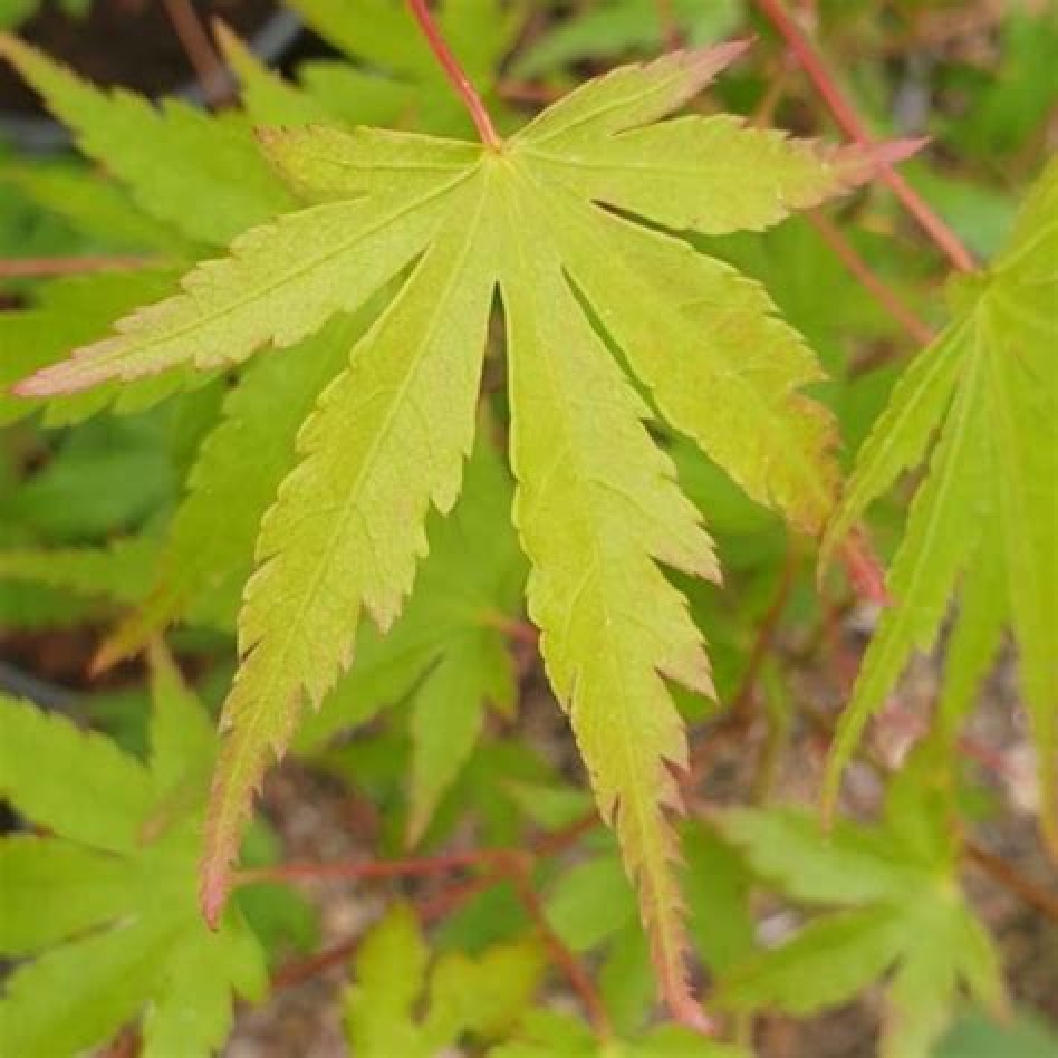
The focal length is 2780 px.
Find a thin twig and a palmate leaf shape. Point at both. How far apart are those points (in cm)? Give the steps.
Thin twig: at (376, 867), depth ~ 28.0 cm
Palmate leaf shape: at (554, 405), depth ~ 22.3 cm
Gap across the image ~ 4.7 cm
Depth gap = 28.0 - 22.3 = 5.7 cm
Straight-line distance = sqrt(gap across the image**2 + depth gap**2) = sqrt(4.7**2 + 5.7**2) = 7.4 cm
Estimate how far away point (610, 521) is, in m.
0.220
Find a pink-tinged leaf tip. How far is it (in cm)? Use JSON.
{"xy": [59, 380], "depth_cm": 21.1}
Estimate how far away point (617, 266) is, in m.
0.224
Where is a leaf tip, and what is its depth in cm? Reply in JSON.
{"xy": [876, 157], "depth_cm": 22.0}
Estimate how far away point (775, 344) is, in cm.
22.1
